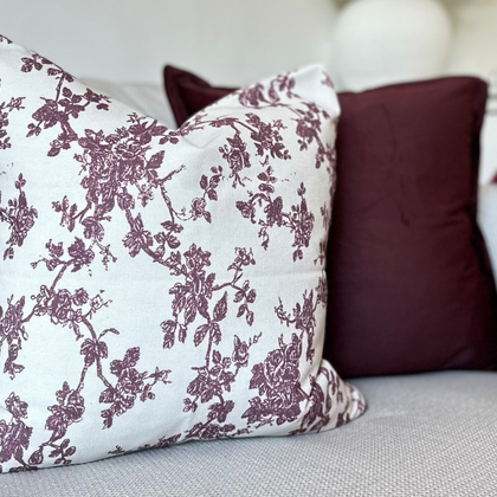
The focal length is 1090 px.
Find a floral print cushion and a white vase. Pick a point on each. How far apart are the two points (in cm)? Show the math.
Floral print cushion: pixel (149, 268), depth: about 126.8 cm
White vase: pixel (391, 37), depth: about 223.5 cm
Difference in the image plane: about 61.1 cm
Depth difference = 223.5 - 126.8 = 96.7 cm
Distance = sqrt(difference in the image plane^2 + depth difference^2) = sqrt(61.1^2 + 96.7^2) = 114.4 cm
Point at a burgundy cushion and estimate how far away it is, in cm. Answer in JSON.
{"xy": [401, 230], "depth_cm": 153.1}
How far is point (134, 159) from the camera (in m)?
1.281
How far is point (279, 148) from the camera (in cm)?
135.8
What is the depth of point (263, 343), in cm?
131.2
